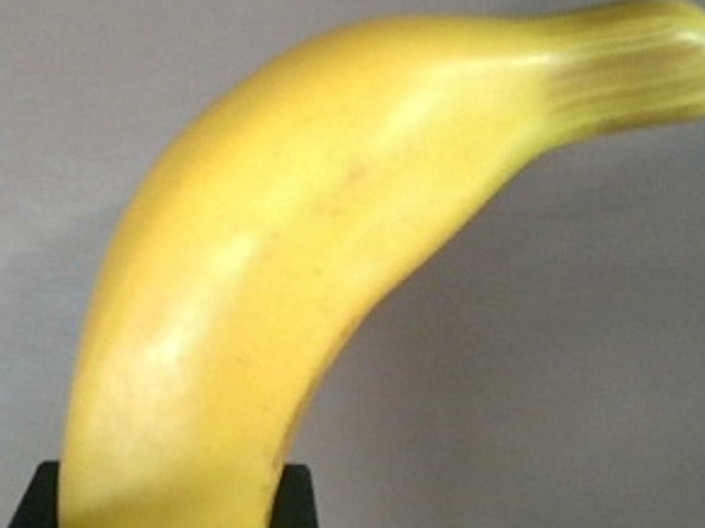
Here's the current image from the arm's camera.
For the banana seen at (297, 305) and the surface at (110, 173), whose distance to the camera is larger? Answer in JSON.
Answer:
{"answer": "surface at (110, 173)"}
Is the surface at (633, 169) less than 16 cm out from the lens? Answer in JSON.
Answer:
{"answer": false}
From the banana seen at (297, 305), how far is the surface at (643, 203)? (in centimeters) Answer in JSON.
Answer:
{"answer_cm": 15}
What's the distance between the surface at (110, 173) and the surface at (633, 169)? (in centimeters) Answer in JSON.
Answer:
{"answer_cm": 14}
Estimate the distance between the camera and the surface at (353, 409). (in centimeters) Answer in JSON.
Answer:
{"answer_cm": 26}
Let me know whether the surface at (574, 497) is farther from the camera than 10 cm. Answer in JSON.
Answer:
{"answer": true}
Can you tell how far the surface at (643, 203) is from the camera? (in centimeters) Answer in JSON.
Answer:
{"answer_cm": 25}
I'm trying to figure out if the surface at (499, 514) or the surface at (334, 341) is closer to the camera. Which? Answer in JSON.
Answer:
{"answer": "surface at (334, 341)"}
